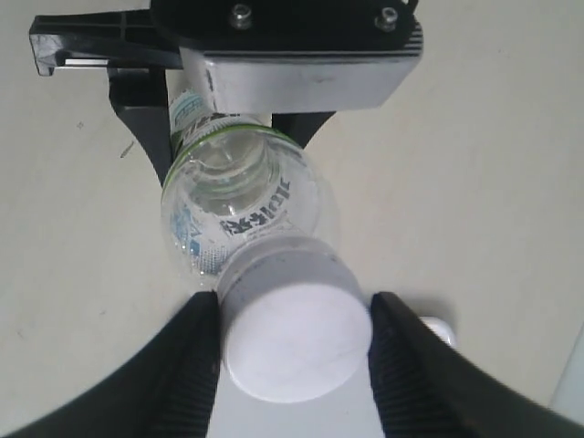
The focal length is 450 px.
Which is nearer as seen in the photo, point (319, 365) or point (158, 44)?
point (319, 365)

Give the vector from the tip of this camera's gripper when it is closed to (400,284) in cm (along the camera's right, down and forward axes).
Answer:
(9.2, 3.4, 26.4)

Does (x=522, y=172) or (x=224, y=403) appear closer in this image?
(x=224, y=403)

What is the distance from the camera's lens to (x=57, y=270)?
0.986 ft

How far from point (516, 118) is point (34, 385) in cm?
42.6

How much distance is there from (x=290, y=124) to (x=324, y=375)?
14.6cm

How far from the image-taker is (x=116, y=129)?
29.8 centimetres

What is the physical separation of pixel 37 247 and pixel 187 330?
24.6 cm

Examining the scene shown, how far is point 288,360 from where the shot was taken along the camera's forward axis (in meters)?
0.09

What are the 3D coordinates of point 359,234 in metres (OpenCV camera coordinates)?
(0.057, 0.024, 0.365)

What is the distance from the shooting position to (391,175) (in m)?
0.36

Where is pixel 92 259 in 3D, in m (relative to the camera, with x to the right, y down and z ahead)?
(-0.133, 0.037, 0.306)

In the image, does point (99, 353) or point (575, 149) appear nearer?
point (99, 353)

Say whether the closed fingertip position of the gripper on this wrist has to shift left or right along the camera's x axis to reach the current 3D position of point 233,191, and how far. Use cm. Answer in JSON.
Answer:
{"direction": "left", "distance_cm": 2.2}

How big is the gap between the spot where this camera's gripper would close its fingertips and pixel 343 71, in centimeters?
7.4

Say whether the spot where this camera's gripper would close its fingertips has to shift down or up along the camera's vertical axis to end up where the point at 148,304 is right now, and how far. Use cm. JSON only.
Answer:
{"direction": "down", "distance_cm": 3.7}

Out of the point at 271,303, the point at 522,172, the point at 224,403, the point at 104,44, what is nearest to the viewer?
the point at 224,403

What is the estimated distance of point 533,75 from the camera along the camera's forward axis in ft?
1.28

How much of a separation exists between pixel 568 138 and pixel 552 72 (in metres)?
0.06

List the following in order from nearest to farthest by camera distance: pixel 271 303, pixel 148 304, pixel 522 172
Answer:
1. pixel 271 303
2. pixel 148 304
3. pixel 522 172

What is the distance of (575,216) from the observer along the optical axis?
0.43m

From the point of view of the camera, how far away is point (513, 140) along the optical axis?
39.5 cm

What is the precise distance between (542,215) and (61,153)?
0.40m

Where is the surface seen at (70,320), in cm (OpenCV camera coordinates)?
(-14.9, 7.9, 30.8)

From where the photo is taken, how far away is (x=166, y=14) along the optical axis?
0.387 feet

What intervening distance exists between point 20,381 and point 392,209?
297 mm

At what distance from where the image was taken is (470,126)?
378mm
